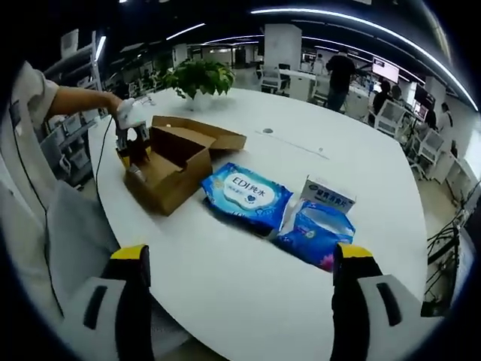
**Question:** Sliding the torn-open blue pack at pixel (319, 233) straight sideways in the image until it meets the potted plant, which direction would it travel: right or left?
Options: left | right
**Answer:** left

**Question:** If a robot misplaced the potted plant onto the torn-open blue pack at pixel (319, 233)'s location, which direction in the image fixes it, right or left?
Options: right | left
**Answer:** left

**Question:** When a scanner sweeps this picture from top to bottom, does it reach the torn-open blue pack at pixel (319, 233) earlier than the potted plant?
Options: yes | no
**Answer:** no

**Question:** To stretch a string straight from the camera to one object, which needs the longer string, the potted plant or the blue wipes pack at pixel (245, 193)?
Options: the blue wipes pack | the potted plant
**Answer:** the potted plant

